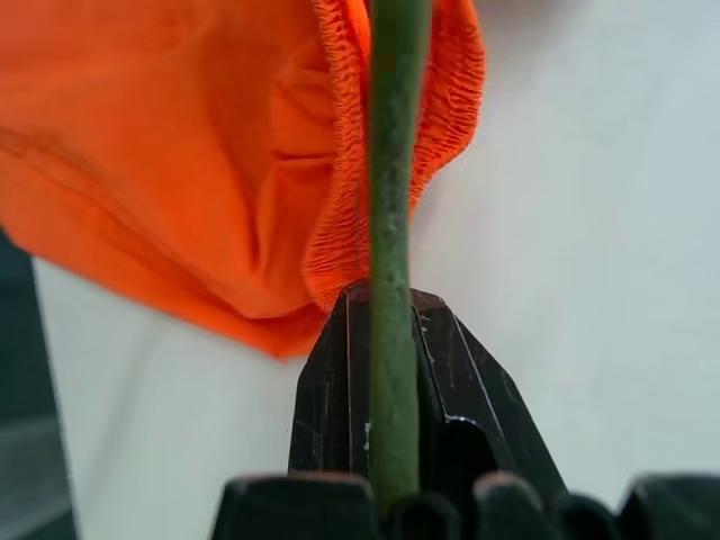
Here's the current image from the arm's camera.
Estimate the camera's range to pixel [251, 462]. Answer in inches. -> I'd say 7.3 in.
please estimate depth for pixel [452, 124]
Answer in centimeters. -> Its depth is about 9.2 cm.
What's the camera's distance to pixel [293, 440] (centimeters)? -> Around 6.0 cm.
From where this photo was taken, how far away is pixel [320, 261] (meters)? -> It's roughly 0.104 m from the lens.
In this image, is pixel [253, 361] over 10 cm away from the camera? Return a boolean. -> True
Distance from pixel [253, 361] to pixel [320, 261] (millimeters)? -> The distance is about 96 mm.
